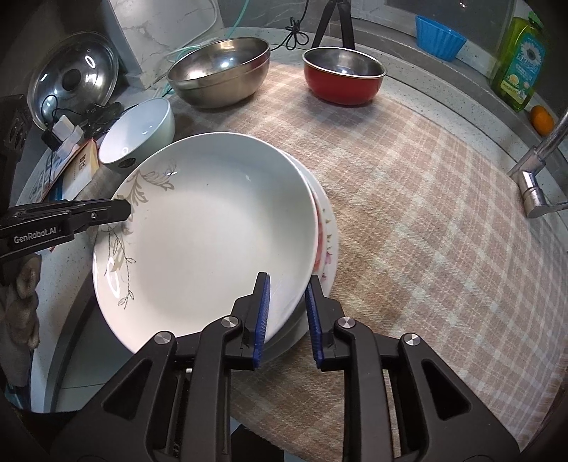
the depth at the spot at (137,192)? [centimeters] 16 cm.
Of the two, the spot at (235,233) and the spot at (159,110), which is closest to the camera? The spot at (235,233).
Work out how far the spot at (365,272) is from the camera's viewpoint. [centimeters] 17 cm.
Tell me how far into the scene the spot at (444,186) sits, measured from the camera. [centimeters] 19 cm.
